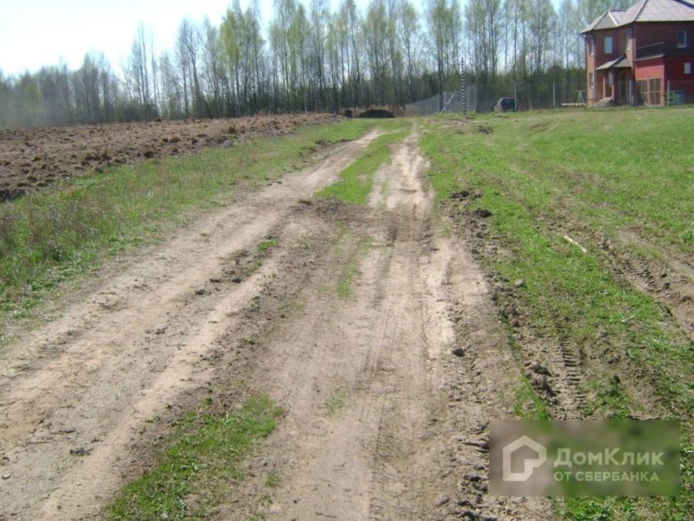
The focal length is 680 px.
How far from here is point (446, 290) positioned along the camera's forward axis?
9.02 metres

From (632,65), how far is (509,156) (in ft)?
122

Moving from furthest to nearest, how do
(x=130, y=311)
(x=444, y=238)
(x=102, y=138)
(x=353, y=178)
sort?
(x=102, y=138) > (x=353, y=178) > (x=444, y=238) > (x=130, y=311)

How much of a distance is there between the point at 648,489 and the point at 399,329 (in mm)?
3633

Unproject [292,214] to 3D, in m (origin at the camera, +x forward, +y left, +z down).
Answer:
(13.53, 1.09, -0.92)

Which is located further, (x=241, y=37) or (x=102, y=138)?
(x=241, y=37)

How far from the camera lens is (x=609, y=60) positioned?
5317cm

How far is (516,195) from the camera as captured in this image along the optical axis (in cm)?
1402

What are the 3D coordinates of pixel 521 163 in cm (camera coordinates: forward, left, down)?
(1819, -469, -262)

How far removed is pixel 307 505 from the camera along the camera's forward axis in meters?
4.53

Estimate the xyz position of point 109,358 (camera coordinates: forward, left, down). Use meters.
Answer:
(6.90, 2.43, 1.00)

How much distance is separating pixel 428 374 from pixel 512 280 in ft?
9.32

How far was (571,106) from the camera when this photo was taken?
170ft

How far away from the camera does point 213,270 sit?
9.87m

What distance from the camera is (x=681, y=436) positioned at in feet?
16.4

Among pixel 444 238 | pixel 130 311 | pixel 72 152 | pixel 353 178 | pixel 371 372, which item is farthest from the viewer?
pixel 72 152

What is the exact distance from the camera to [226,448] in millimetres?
5175

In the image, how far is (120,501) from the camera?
4585mm

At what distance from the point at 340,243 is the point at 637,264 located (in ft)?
15.4

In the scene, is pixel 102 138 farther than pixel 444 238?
Yes

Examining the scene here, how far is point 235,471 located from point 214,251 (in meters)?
6.34

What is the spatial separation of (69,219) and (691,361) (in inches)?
394

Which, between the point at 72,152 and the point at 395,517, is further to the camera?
the point at 72,152
